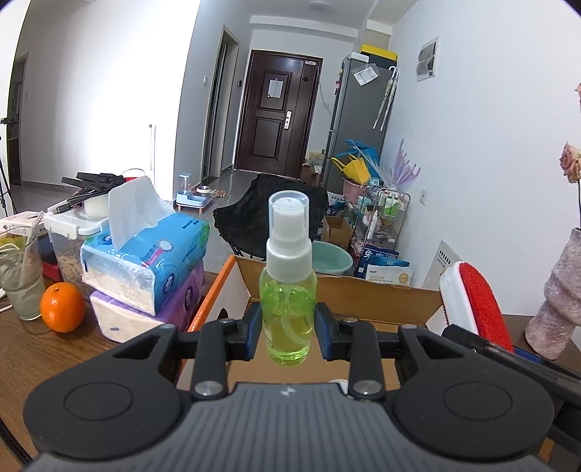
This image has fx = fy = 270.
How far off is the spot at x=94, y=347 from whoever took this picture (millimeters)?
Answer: Depth: 238 millimeters.
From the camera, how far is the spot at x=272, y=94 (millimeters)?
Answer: Somewhere near 3928 millimeters.
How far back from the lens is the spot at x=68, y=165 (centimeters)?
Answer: About 231.8 centimeters.
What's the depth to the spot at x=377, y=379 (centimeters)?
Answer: I'd say 6.2 centimeters.
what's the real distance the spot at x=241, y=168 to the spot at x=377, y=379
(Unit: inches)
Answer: approx 182.8 inches
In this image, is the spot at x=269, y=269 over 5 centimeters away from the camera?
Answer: Yes
